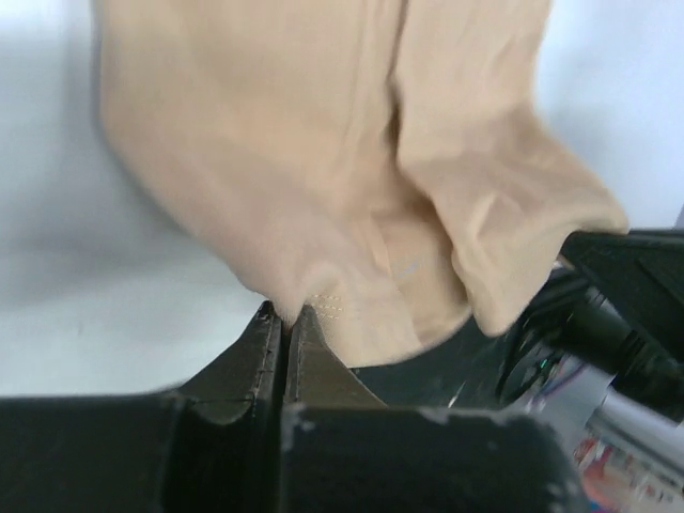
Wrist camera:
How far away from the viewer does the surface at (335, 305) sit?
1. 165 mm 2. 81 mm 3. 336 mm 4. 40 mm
1
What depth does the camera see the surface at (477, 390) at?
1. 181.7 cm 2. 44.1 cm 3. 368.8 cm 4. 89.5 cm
2
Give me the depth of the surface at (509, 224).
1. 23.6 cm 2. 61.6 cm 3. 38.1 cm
1
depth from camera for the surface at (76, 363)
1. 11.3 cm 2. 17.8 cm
2
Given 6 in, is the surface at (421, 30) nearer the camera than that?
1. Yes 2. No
2
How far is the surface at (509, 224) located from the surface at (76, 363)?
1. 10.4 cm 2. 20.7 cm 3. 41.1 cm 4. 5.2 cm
2
